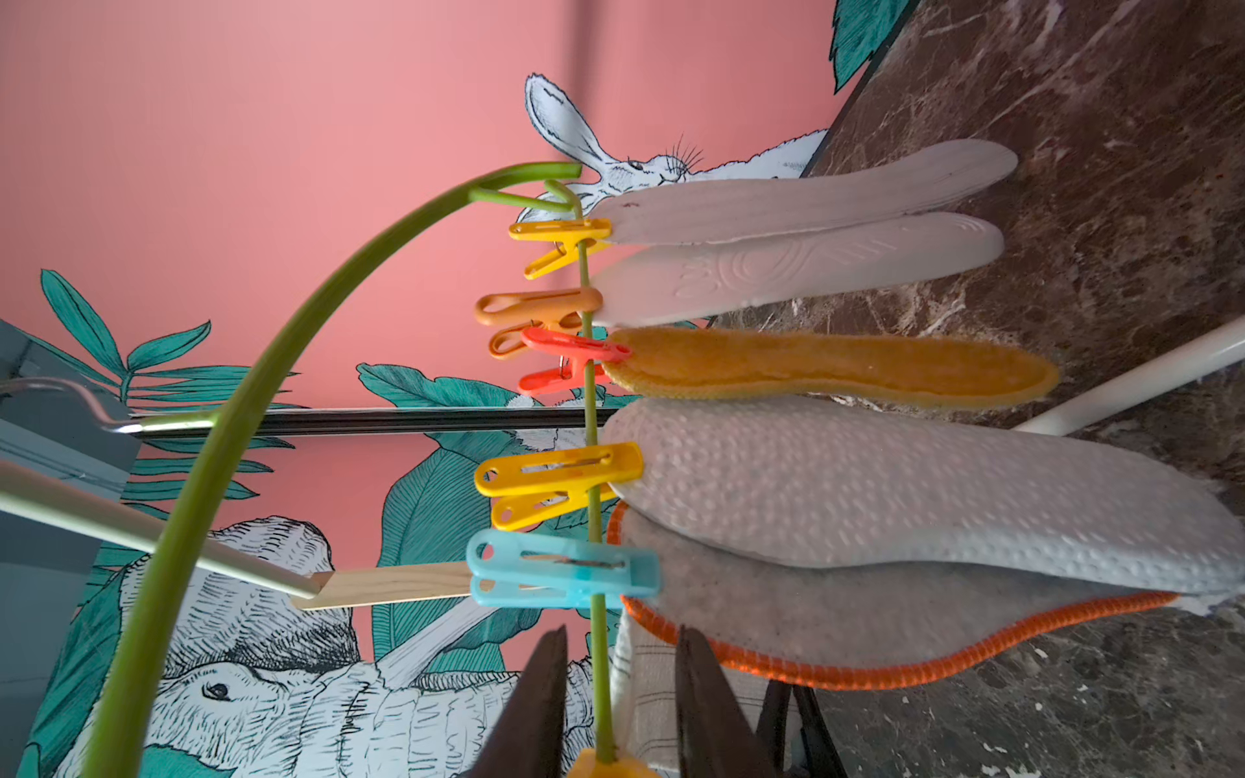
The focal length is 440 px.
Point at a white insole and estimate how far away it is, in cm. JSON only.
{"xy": [801, 482], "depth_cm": 15.3}
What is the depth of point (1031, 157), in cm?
24.8
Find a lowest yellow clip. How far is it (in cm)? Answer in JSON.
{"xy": [542, 484], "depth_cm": 14.2}
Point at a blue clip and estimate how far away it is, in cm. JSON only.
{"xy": [546, 571], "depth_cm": 12.1}
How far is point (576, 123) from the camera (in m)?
0.414
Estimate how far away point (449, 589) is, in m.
0.376
